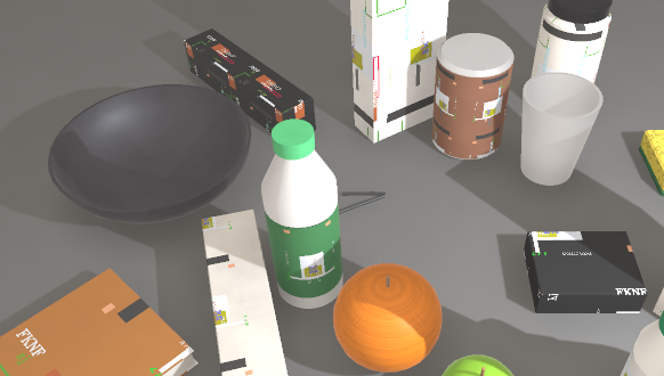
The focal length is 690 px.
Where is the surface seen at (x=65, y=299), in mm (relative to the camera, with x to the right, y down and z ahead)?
(-220, 93, 589)

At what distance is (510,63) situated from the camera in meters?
0.65

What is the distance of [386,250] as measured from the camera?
63.3 centimetres

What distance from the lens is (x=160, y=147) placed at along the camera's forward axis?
29.45 inches

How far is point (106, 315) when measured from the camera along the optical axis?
574 millimetres

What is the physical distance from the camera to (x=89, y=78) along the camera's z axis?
858mm

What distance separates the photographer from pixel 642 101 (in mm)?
775

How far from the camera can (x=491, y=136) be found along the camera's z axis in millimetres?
697

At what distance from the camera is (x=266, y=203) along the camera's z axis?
0.52m

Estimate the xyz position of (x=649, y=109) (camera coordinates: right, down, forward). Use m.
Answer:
(0.357, -0.088, 0.764)

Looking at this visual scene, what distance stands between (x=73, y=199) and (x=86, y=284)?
0.257 feet

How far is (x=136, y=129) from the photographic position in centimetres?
75.1

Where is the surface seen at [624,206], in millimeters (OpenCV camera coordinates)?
(284, 18, 657)
